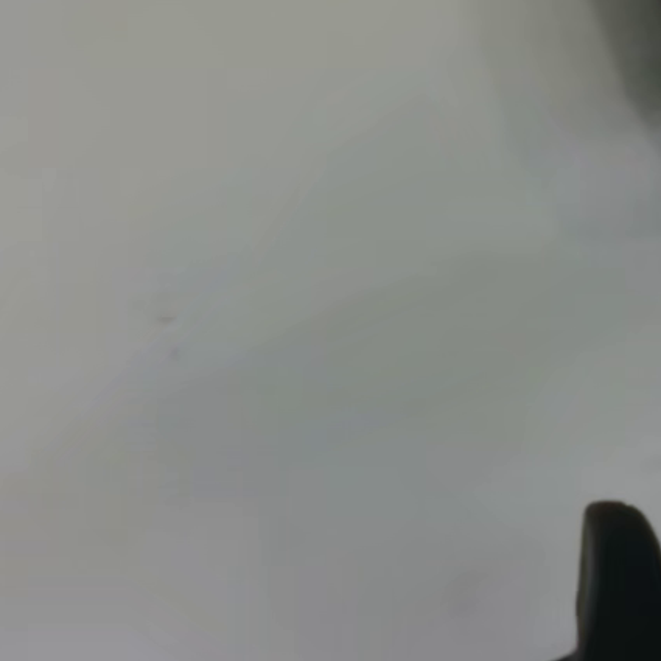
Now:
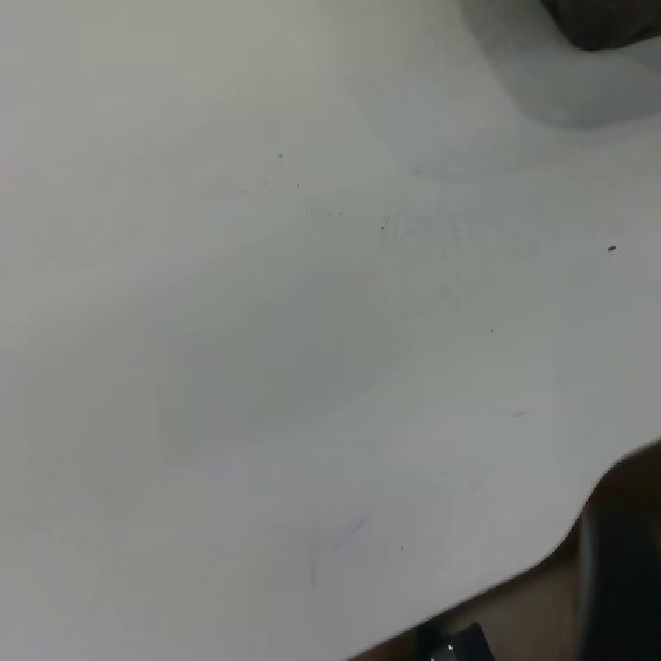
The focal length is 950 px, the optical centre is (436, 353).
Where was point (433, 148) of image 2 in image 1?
[590, 206]
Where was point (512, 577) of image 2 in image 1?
hidden
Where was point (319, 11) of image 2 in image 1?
[489, 79]
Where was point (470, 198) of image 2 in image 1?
[624, 253]
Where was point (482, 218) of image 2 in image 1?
[635, 272]
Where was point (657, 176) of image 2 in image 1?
out of view
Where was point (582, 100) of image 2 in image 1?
out of view
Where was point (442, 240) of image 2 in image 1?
[596, 291]
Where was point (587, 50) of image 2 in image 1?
out of view
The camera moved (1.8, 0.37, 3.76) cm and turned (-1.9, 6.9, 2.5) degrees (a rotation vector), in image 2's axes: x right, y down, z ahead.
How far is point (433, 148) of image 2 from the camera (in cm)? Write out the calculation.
Match in image 1: (590, 206)
Lens distortion: small
Without the rotation = (590, 206) rotated by (1.9, -6.9, -2.5) degrees = (468, 171)
Disparity in x = 468 − 433 = 35 px
Pixels from centre = 468 − 436 = 32 px
Depth = (focal length × move right − pixels from centre × move ahead) ÷ disparity = (950 × 1.8 − 32 × 3.76) ÷ 35 = (1710 − 120.32) ÷ 35 = 1589.68 ÷ 35 = 45.4 cm
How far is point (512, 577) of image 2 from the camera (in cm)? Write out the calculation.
Match in image 1: hidden, so can't triangulate
Estimated depth ≈ 40.5 cm
